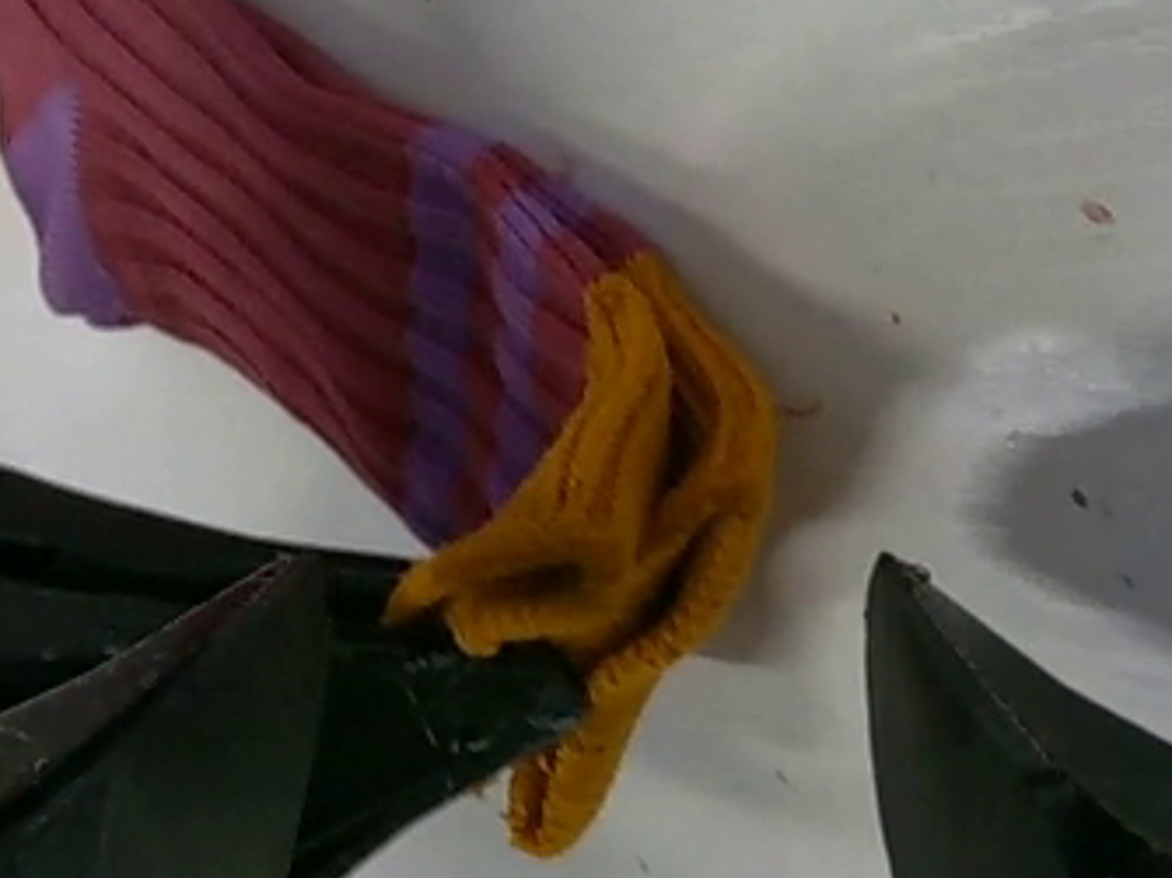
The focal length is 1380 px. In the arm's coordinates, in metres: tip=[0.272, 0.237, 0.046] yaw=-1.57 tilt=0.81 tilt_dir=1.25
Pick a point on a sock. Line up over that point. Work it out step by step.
Sock: pixel (491, 348)
Going straight down, the gripper lands at: (728, 508)
Error right in the picture ≈ -0.051 m
Error up in the picture ≈ -0.004 m
Picture right, in the arm's axes = (cos(yaw), sin(yaw)) = (cos(-1.57), sin(-1.57)) = (0.001, -1.000)
Picture up, in the arm's axes = (-sin(yaw), cos(yaw)) = (1.000, 0.001)
Move = error right · picture right + error up · picture up = -0.051 · (0.001, -1.000) + (-0.004) · (1.000, 0.001) = (-0.004, 0.051) m
Goal = tip + move = (0.272, 0.237) + (-0.004, 0.051) = (0.268, 0.288) m
Distance to move = √((-0.004)² + 0.051²) = 0.051 m
Lined up before the move (within 0.02 m)? 0.051 ≥ 0.02, so no
